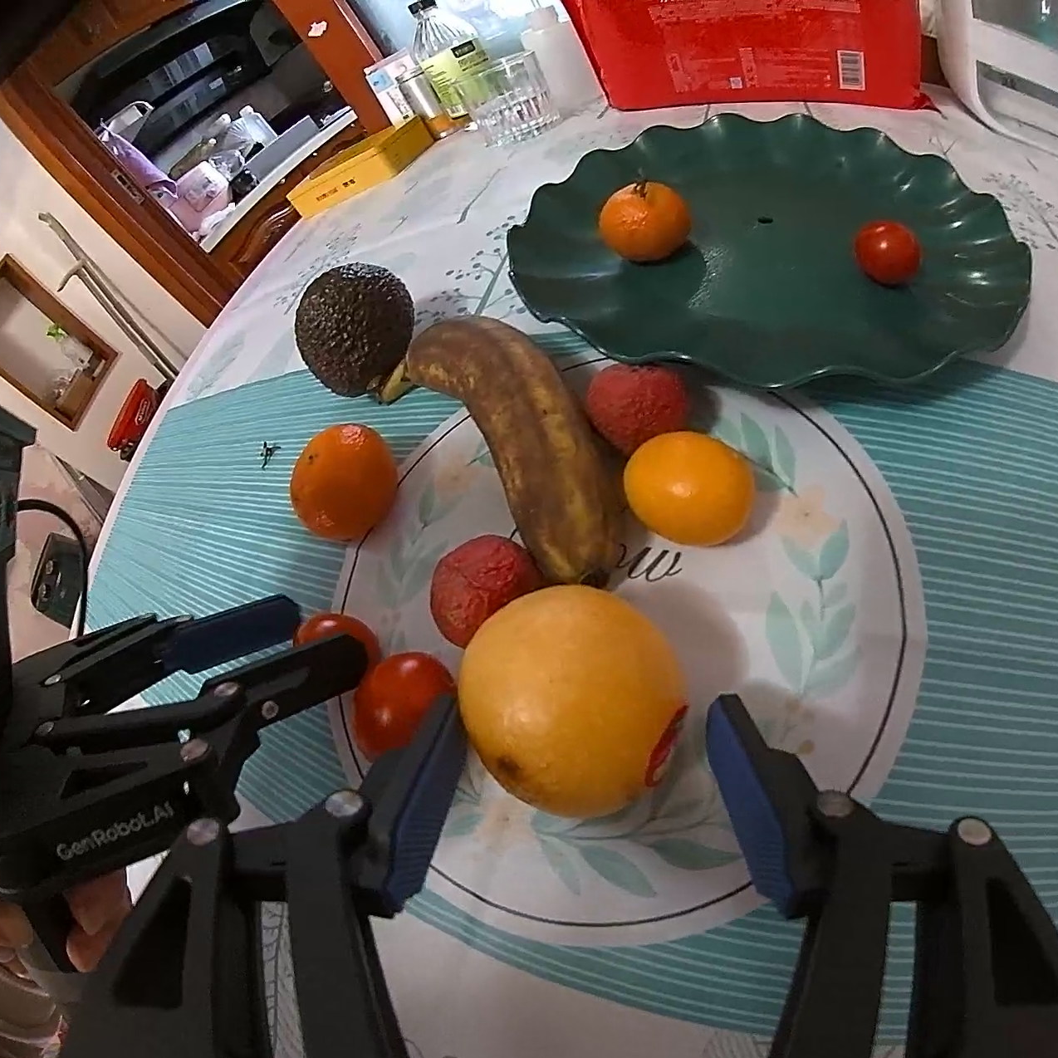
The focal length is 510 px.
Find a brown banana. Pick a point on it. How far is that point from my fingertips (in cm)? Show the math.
Where the fingertips would meet: pixel (591, 710), depth ≈ 12.9 cm
Brown banana: pixel (565, 500), depth ≈ 13.6 cm
Ahead = object depth - fingertip depth = 13.6 - 12.9 = 0.7 cm
Right of the fingertips ≈ -0.7 cm
Down from the fingertips ≈ -5.6 cm
Straight-line distance = sqrt(ahead^2 + right^2 + down^2) = sqrt(0.7^2 + (-0.7)^2 + (-5.6)^2) = 5.7 cm
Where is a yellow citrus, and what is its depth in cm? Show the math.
Pixel: (689, 489)
Edge pixels: (625, 467), (751, 509)
Apparent size = sqrt((751 - 625)^2 + (509 - 467)^2) = 133 px
Physical size ≈ 3.6 cm
Distance from the camera = focal length * physical size / apparent size = 510 * 3.6 / 133 = 13.8 cm
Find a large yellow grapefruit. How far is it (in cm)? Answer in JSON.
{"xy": [574, 695], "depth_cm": 9.6}
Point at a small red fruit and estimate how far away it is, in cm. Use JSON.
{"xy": [634, 406], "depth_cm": 14.3}
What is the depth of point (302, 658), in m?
0.129
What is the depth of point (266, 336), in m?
0.327
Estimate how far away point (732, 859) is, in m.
0.114
